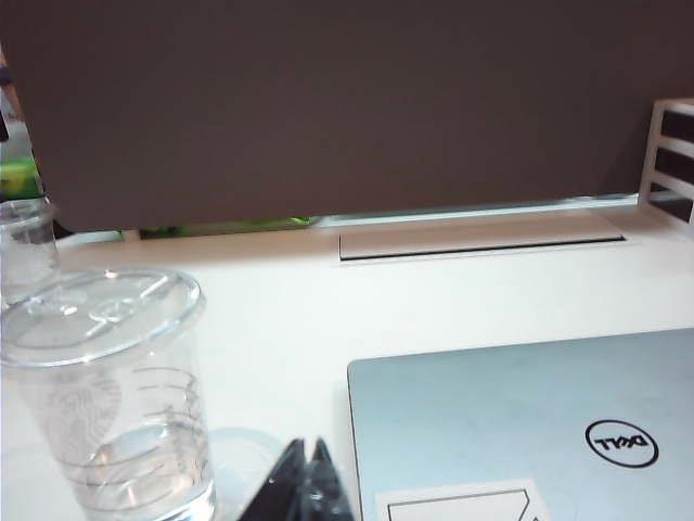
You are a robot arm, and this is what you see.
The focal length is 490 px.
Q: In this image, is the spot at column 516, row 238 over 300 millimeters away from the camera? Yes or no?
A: Yes.
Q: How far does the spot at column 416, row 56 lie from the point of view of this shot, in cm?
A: ~64.3 centimeters.
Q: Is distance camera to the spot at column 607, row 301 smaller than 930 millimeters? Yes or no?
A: Yes.
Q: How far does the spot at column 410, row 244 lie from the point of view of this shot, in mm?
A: ~664 millimeters.
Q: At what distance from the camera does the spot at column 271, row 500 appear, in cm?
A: ~7.9 centimeters.
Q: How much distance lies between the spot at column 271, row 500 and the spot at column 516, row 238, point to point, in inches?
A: ~24.9 inches.
